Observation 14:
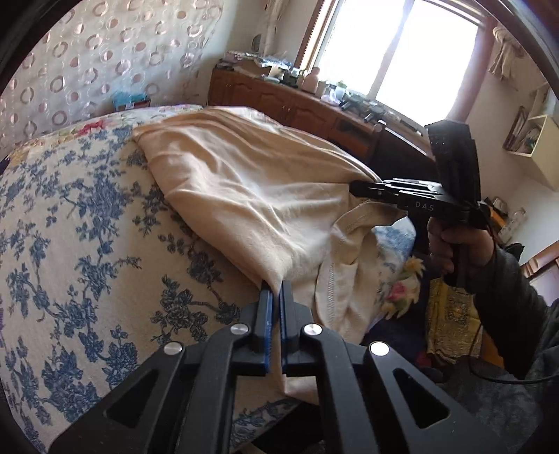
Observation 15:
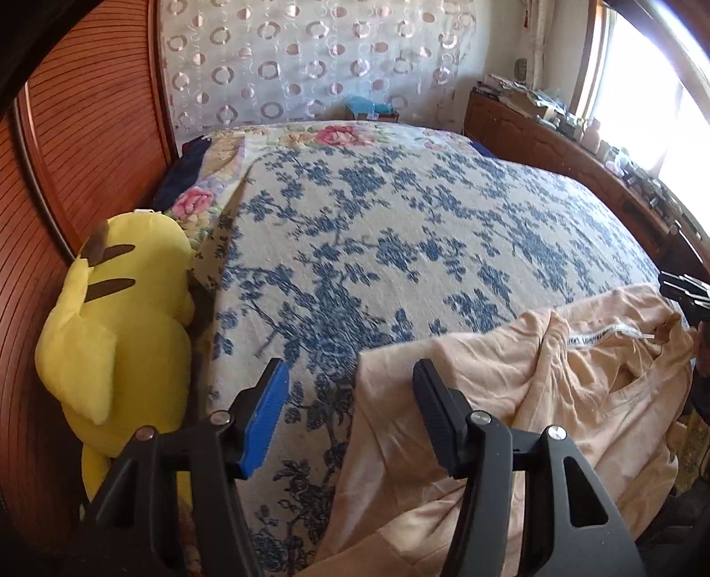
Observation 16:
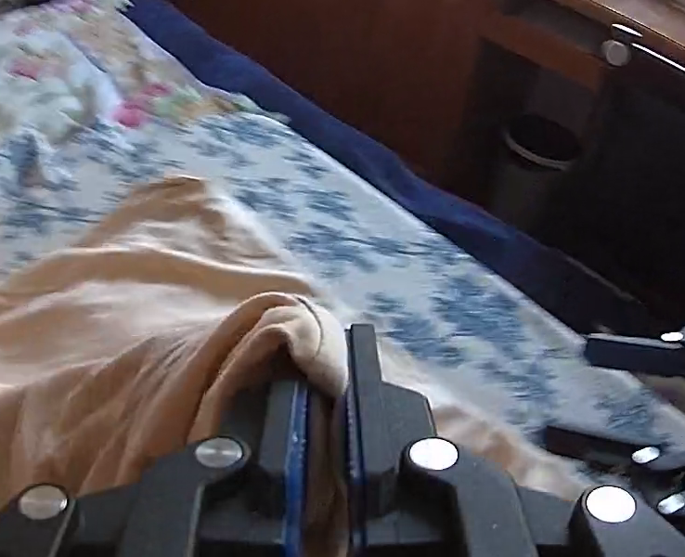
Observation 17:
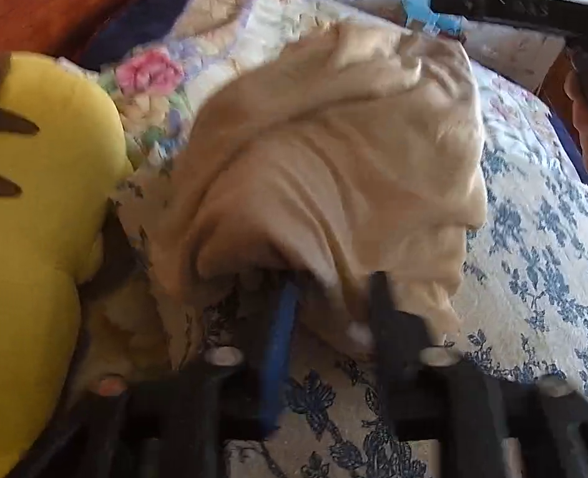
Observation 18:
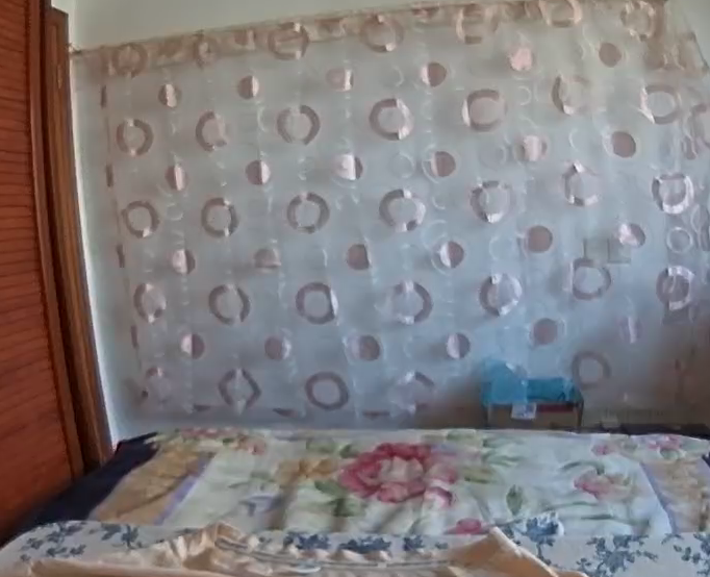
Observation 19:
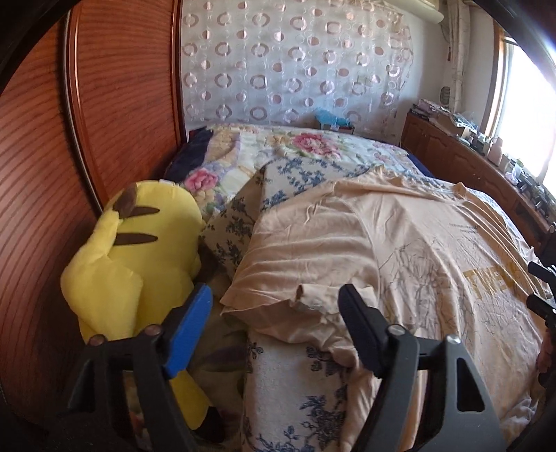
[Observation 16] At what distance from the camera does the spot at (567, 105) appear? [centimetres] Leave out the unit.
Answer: 140.4
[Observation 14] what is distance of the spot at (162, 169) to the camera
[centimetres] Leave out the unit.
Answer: 20.1
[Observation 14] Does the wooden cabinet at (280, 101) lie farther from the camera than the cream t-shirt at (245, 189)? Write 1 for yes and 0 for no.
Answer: 1
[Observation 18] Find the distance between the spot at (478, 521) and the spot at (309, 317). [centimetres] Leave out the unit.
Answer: 124.8
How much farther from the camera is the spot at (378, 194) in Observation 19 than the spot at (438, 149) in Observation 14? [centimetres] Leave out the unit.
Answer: 11.4
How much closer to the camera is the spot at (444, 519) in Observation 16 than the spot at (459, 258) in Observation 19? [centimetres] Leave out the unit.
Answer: 12.8
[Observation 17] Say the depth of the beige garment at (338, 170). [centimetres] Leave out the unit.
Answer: 13.7
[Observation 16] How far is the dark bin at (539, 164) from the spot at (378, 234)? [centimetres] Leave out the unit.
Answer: 118.5
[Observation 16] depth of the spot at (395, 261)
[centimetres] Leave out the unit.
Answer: 40.1
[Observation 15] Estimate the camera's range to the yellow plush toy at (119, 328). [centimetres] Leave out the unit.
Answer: 23.3
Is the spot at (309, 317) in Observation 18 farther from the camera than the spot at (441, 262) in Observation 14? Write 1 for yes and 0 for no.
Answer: 1
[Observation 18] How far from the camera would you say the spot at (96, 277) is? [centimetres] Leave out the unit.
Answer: 231.3
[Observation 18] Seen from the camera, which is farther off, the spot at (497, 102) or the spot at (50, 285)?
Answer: spot at (497, 102)
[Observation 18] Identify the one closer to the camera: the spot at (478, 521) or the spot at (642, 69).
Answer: spot at (478, 521)
